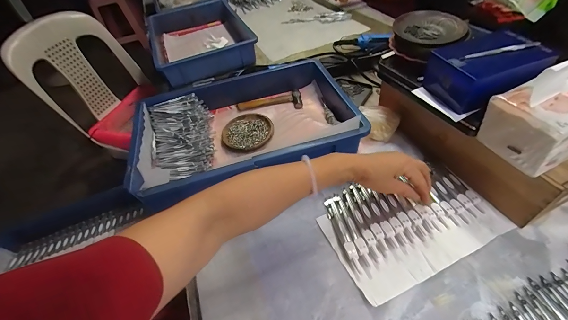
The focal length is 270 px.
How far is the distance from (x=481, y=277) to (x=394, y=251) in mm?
113

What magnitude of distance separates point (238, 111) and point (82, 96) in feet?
2.823

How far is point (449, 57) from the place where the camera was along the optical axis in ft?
1.286

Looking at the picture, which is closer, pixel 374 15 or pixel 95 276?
pixel 95 276

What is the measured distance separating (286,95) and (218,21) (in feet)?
2.095

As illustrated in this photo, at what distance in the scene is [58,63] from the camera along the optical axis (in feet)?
3.406

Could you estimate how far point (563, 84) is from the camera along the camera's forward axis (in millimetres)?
327

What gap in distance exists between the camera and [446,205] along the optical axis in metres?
0.437

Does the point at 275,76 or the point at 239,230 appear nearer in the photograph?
the point at 239,230

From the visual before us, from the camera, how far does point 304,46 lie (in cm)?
89.6

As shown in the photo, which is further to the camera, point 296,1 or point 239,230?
point 296,1

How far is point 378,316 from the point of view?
0.348m

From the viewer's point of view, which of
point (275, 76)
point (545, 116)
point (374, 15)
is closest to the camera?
point (545, 116)

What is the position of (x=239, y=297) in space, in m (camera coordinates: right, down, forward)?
(-0.061, 0.188, 0.374)

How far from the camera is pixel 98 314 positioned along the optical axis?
211mm

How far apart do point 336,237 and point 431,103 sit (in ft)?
0.853

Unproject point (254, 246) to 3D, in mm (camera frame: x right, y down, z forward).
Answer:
(-45, 134, 421)

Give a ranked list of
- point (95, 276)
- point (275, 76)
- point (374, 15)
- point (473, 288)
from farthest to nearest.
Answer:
point (374, 15) → point (275, 76) → point (473, 288) → point (95, 276)

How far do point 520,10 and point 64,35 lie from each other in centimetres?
181.0

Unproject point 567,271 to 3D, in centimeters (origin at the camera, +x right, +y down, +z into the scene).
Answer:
(37.8, 14.9, 36.2)

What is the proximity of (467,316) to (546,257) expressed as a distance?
15.3 cm

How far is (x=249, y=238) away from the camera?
43.0 cm

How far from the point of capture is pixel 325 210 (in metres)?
0.460
